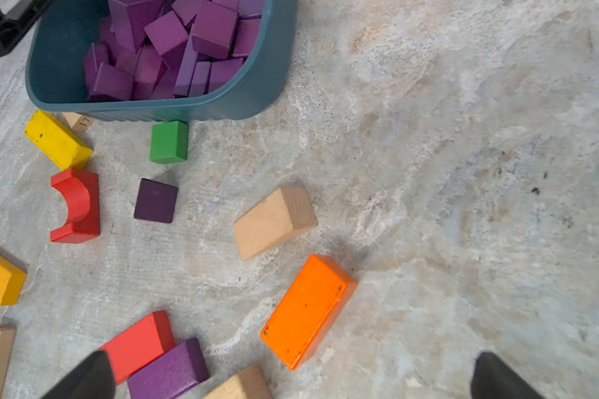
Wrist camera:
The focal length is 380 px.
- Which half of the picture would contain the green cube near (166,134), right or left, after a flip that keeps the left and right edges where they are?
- left
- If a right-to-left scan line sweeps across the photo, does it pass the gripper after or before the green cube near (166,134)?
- before
